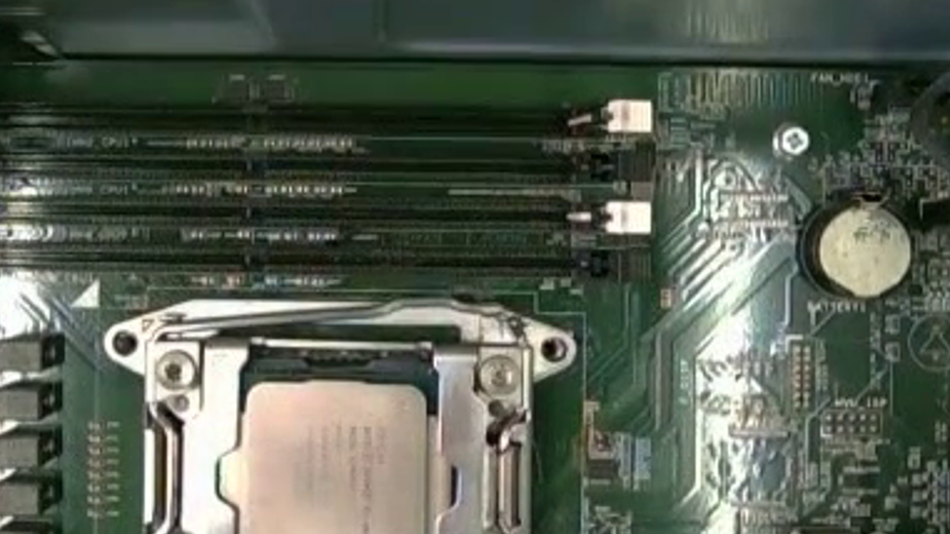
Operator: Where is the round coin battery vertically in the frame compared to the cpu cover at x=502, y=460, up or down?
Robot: Up.
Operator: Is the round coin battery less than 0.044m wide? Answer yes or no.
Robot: Yes.
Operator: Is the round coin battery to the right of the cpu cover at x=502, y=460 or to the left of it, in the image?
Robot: Right.
